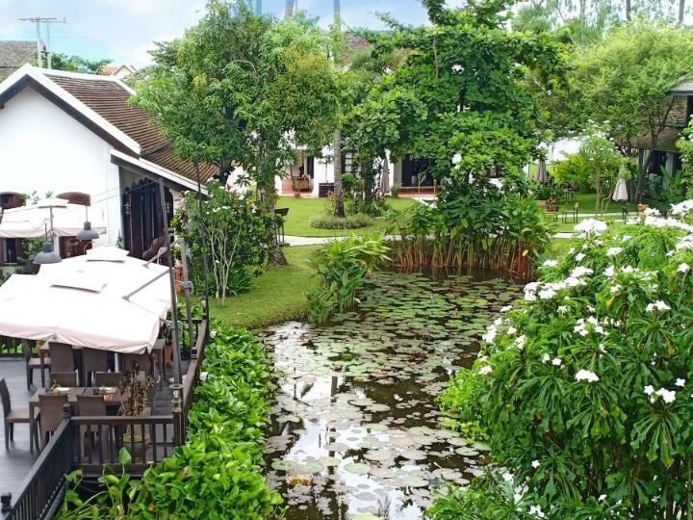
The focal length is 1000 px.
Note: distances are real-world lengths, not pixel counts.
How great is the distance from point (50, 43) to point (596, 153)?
3847cm

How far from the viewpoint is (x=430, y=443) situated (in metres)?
14.7

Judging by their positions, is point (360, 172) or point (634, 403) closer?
point (634, 403)

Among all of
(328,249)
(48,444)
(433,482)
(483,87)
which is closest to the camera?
(48,444)

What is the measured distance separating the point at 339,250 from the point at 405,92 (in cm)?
709

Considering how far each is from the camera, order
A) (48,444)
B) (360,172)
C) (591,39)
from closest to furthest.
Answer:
1. (48,444)
2. (360,172)
3. (591,39)

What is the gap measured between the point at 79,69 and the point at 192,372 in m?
55.2

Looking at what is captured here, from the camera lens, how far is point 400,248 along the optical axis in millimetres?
28117

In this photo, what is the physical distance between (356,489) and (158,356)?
13.7 feet

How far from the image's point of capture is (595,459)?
6792 mm

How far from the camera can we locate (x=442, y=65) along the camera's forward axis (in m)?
29.3

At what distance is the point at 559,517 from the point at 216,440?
6871 mm

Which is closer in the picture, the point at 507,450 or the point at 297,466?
the point at 507,450

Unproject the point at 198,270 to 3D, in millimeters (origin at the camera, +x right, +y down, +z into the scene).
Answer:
(-3511, 238, 23487)

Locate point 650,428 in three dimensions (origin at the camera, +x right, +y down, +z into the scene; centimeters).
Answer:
(183, 102, 610)

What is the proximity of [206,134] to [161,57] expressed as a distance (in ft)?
8.47

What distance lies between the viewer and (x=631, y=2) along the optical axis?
62283 millimetres

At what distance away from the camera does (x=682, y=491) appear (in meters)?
6.55

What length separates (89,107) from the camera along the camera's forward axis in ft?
81.6

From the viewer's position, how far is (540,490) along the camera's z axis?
670 cm

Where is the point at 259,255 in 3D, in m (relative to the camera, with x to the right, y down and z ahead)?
(-2.19, -0.11, 24.90)

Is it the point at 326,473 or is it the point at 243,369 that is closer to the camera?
the point at 326,473

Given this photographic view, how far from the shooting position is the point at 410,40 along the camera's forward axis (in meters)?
29.3
